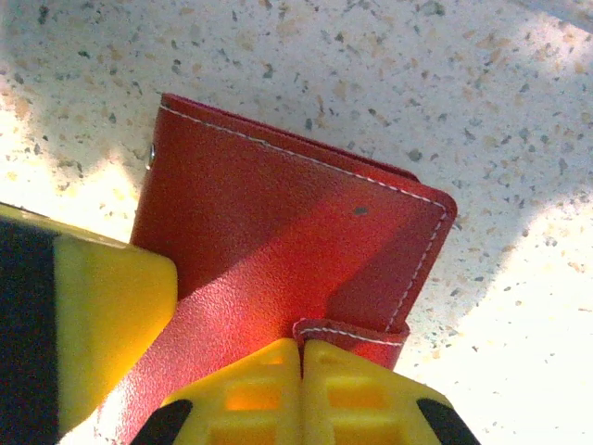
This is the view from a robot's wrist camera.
Q: what is distance of the card holder at (279, 223) to the camera
Measure in meters.
A: 0.089 m
Q: How far away does pixel (516, 327) sit from the point where this was shot, in meters?
A: 0.116 m
Q: What's the camera-distance offset of pixel (45, 181) beyond pixel (113, 376), in meters?
A: 0.035 m
